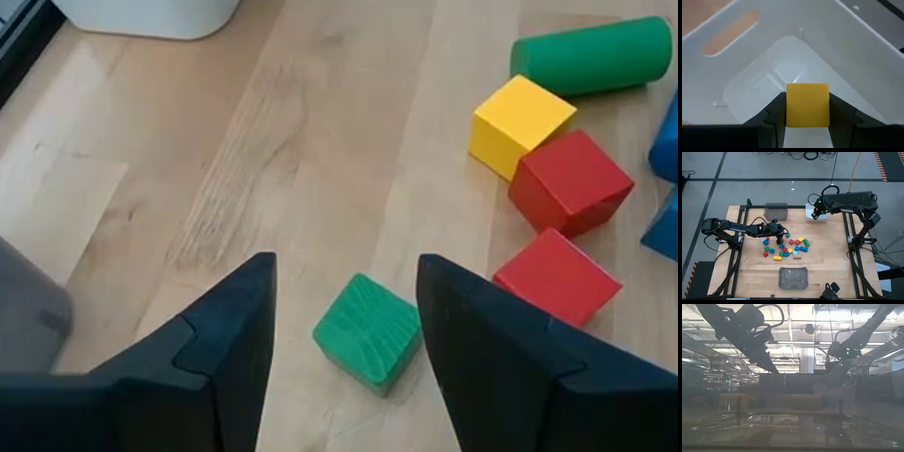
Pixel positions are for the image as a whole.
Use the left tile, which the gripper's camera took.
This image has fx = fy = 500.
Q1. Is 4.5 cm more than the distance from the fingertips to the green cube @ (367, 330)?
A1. no

